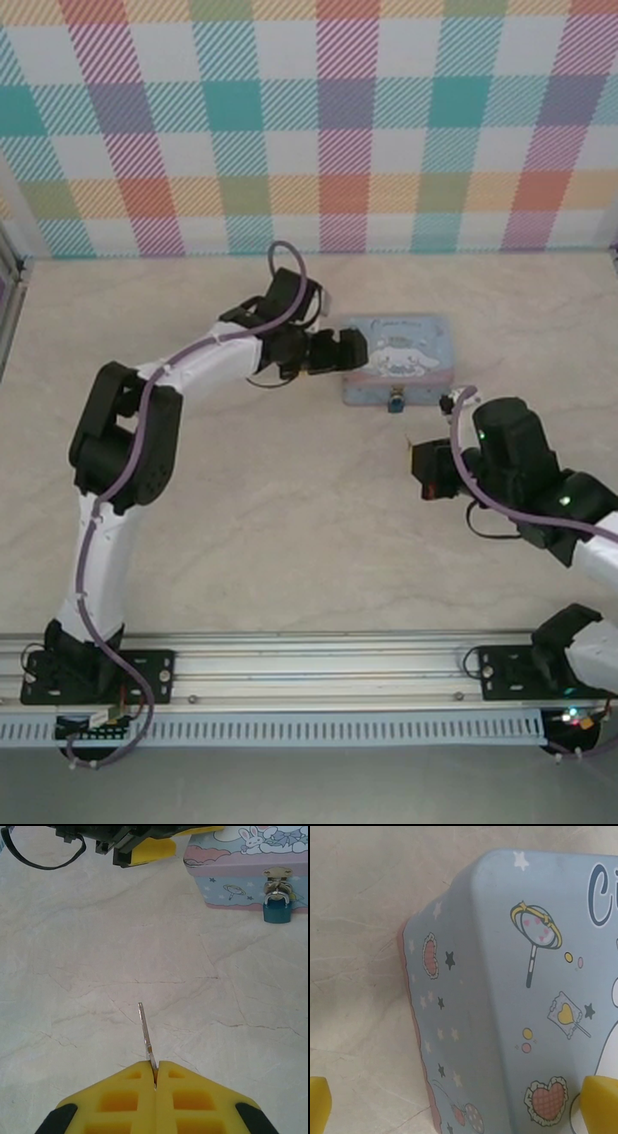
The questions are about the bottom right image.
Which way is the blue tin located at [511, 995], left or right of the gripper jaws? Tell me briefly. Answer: Right, that's it.
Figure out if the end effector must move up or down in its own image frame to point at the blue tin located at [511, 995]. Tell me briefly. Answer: Move up in the image.
